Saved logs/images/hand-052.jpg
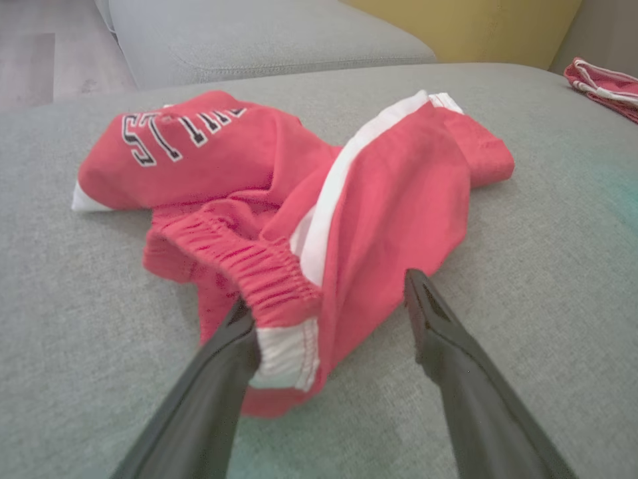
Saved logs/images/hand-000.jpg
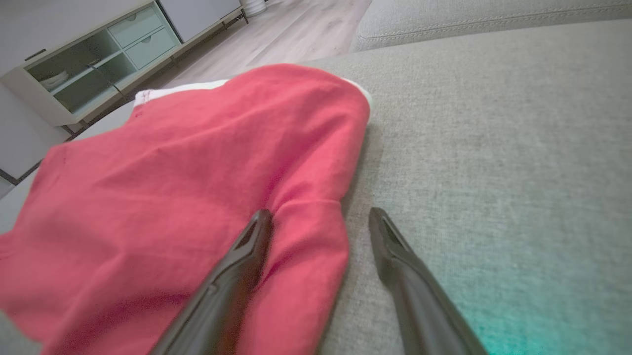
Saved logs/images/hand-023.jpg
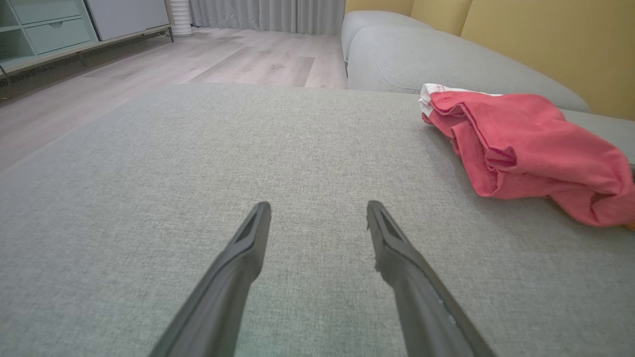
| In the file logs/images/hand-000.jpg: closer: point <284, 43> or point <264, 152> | point <264, 152> |
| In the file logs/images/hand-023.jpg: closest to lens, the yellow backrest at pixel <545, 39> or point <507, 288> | point <507, 288> |
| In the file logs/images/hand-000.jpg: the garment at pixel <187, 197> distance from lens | 10.1cm |
